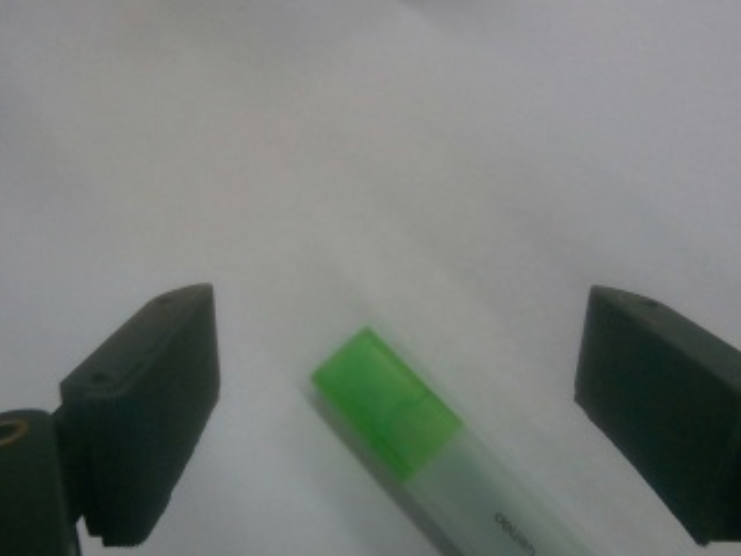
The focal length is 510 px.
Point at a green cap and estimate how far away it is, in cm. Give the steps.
Pixel: (387, 404)
Edges: (338, 353), (433, 454)
Apparent span = sqrt((433 - 338)^2 + (454 - 353)^2) = 139 px
Actual span ≈ 3.8 cm
Distance from the camera = focal length * actual span / apparent span = 510 * 3.8 / 139 = 13.9 cm
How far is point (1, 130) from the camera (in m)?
0.205
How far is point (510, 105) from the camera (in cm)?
20.8
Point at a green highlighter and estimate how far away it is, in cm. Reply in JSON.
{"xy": [489, 508], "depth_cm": 13.0}
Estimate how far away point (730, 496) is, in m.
0.067
